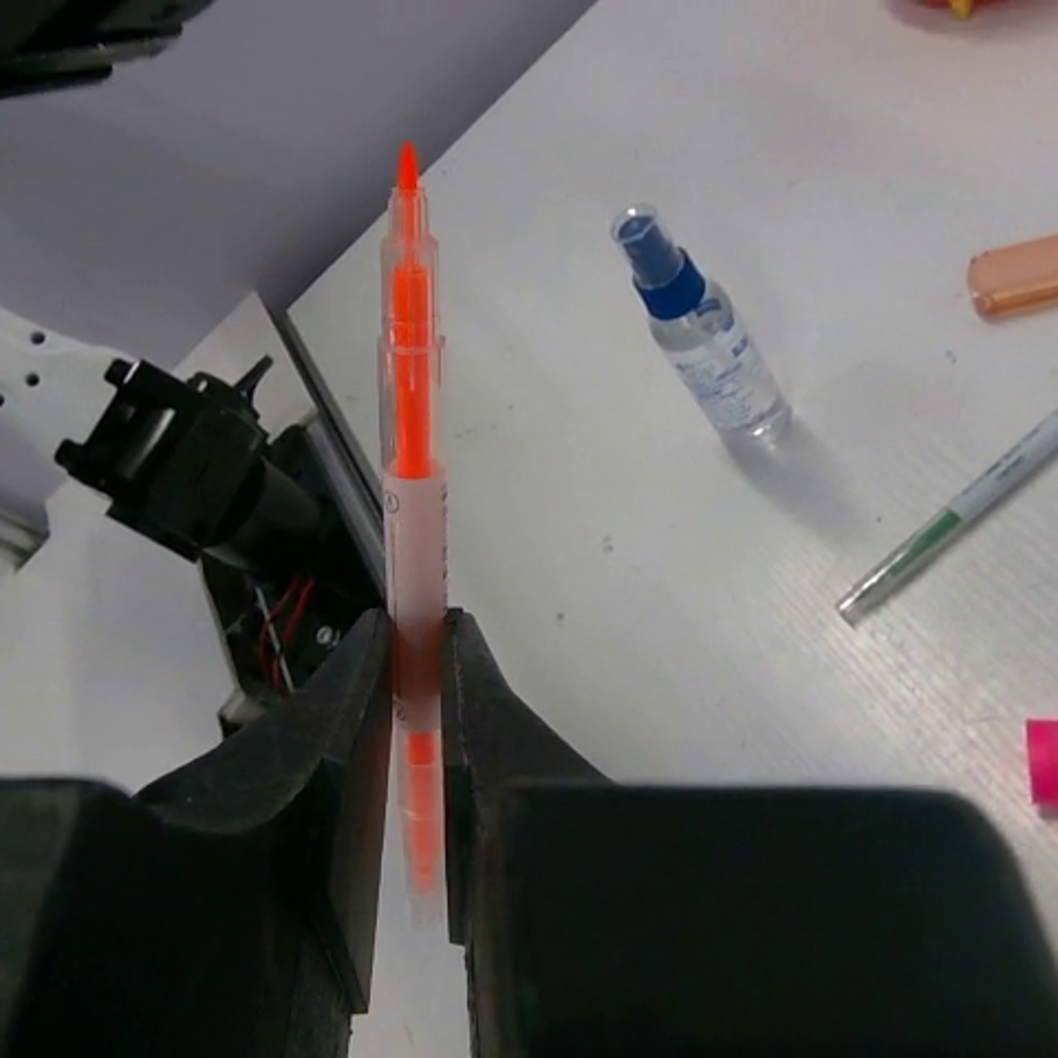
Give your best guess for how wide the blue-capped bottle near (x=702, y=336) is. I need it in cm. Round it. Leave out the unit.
3
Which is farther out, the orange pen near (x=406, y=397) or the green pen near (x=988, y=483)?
green pen
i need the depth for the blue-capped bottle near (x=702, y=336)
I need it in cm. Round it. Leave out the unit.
32
